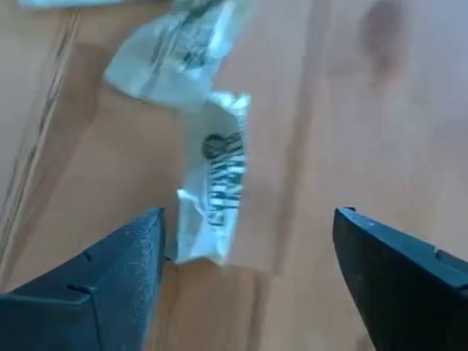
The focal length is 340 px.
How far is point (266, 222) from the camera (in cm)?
12.0
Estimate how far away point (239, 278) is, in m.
0.116
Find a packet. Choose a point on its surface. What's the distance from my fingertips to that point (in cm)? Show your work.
Where the fingertips would meet: at (255, 220), depth ≈ 10.9 cm
Packet: at (214, 124), depth ≈ 11.8 cm
Forward = object depth - fingertip depth = 11.8 - 10.9 = 0.9 cm
Right of the fingertips ≈ -1.3 cm
Down from the fingertips ≈ -3.1 cm
Straight-line distance = √(forward² + right² + down²) = √(0.9² + (-1.3)² + (-3.1)²) = 3.5 cm
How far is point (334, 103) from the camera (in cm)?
13.0
